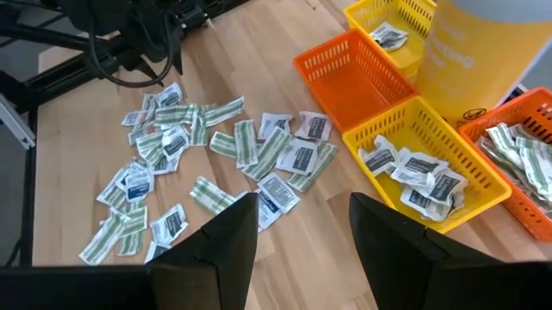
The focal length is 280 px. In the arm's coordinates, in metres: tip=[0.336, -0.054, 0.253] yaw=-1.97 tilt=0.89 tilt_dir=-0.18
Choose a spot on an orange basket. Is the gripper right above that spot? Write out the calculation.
Orange basket: pixel (357, 85)
Where the gripper would land: (347, 273)
Gap right in the image: about 0.045 m
Gap up in the image: about 0.273 m
Image right, in the arm's axes = (cos(yaw), sin(yaw)) = (cos(-1.97), sin(-1.97)) = (-0.389, -0.921)
Image up, in the arm's axes = (-sin(yaw), cos(yaw)) = (0.921, -0.389)
Move = gap right * image right + gap up * image up = 0.045 * (-0.389, -0.921) + 0.273 * (0.921, -0.389) = (0.234, -0.148) m
Target = tip + move = (0.336, -0.054) + (0.234, -0.148) = (0.570, -0.202) m
Length of the move = sqrt(0.234^2 + (-0.148)^2) = 0.277 m
Lined up (within 0.02 m)? 0.277 >= 0.02, so no
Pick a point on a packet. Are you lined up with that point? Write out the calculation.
Packet: pixel (315, 129)
Where the gripper would land: (347, 273)
Gap right in the image: about -0.026 m
Gap up in the image: about 0.202 m
Image right, in the arm's axes = (cos(yaw), sin(yaw)) = (cos(-1.97), sin(-1.97)) = (-0.389, -0.921)
Image up, in the arm's axes = (-sin(yaw), cos(yaw)) = (0.921, -0.389)
Move = gap right * image right + gap up * image up = -0.026 * (-0.389, -0.921) + 0.202 * (0.921, -0.389) = (0.196, -0.055) m
Target = tip + move = (0.336, -0.054) + (0.196, -0.055) = (0.532, -0.109) m
Length of the move = sqrt(0.196^2 + (-0.055)^2) = 0.204 m
Lined up (within 0.02 m)? 0.204 >= 0.02, so no
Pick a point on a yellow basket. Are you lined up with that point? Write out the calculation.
Yellow basket: pixel (409, 124)
Where the gripper would land: (347, 273)
Gap right in the image: about 0.105 m
Gap up in the image: about 0.186 m
Image right, in the arm's axes = (cos(yaw), sin(yaw)) = (cos(-1.97), sin(-1.97)) = (-0.389, -0.921)
Image up, in the arm's axes = (-sin(yaw), cos(yaw)) = (0.921, -0.389)
Move = gap right * image right + gap up * image up = 0.105 * (-0.389, -0.921) + 0.186 * (0.921, -0.389) = (0.130, -0.169) m
Target = tip + move = (0.336, -0.054) + (0.130, -0.169) = (0.466, -0.223) m
Length of the move = sqrt(0.130^2 + (-0.169)^2) = 0.213 m
Lined up (within 0.02 m)? 0.213 >= 0.02, so no
